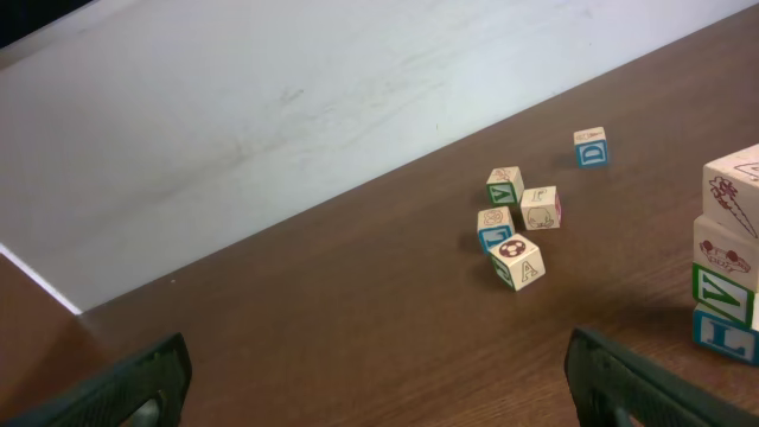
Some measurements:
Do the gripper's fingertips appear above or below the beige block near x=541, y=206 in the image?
Below.
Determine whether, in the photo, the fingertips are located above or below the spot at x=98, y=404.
Above.
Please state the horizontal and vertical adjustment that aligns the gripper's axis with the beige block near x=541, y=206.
Right 148 millimeters, then down 76 millimeters.
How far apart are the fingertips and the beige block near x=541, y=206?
Approx. 300 millimeters.
